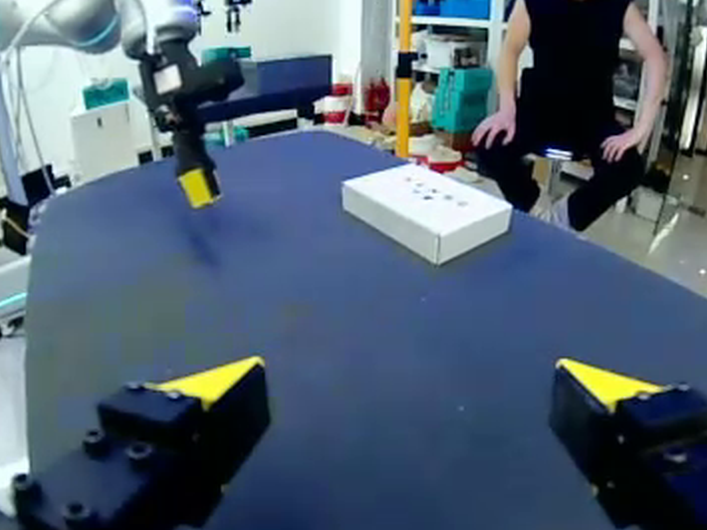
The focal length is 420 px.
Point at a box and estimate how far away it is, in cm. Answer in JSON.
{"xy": [427, 210], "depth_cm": 53.6}
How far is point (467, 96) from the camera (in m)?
2.835
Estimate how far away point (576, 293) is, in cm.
45.0
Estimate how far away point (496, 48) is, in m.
2.817
